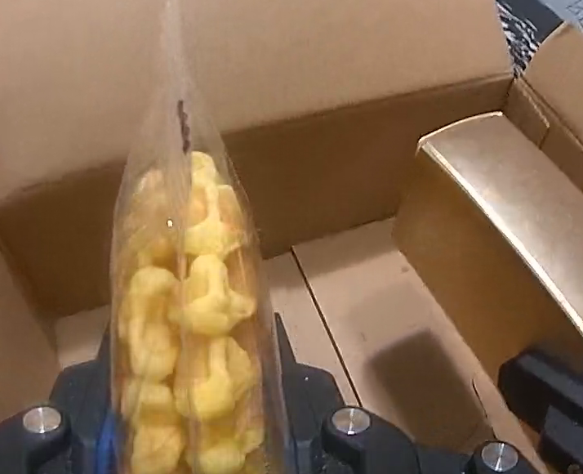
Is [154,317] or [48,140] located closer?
[154,317]

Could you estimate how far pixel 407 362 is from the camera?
0.219 m

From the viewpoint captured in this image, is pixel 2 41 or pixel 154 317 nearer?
pixel 154 317

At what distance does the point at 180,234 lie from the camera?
0.258ft

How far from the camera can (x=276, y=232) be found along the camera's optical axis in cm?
22.5

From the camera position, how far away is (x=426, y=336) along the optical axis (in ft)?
0.744

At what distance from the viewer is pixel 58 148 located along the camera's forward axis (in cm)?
15.1

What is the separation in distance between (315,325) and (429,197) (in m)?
0.104

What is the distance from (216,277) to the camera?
76 mm

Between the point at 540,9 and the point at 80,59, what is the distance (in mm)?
481

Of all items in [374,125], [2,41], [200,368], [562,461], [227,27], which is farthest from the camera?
[374,125]

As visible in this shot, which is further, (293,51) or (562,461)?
(293,51)

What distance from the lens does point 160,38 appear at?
15.4cm

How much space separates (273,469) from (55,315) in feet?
0.548

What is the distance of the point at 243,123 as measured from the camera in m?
0.171

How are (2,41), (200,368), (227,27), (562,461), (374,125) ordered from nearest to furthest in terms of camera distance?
(200,368), (562,461), (2,41), (227,27), (374,125)

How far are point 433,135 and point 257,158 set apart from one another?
0.235 ft

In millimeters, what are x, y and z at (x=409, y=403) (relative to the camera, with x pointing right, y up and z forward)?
(54, -72, 208)

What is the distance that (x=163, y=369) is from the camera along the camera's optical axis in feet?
0.238

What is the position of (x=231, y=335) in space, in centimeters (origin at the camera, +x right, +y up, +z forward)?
(-0.9, -1.5, 7.5)

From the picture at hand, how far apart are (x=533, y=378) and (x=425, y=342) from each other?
0.375 feet

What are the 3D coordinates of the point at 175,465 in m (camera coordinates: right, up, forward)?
(-0.016, -0.035, 0.069)

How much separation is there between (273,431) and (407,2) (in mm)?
172
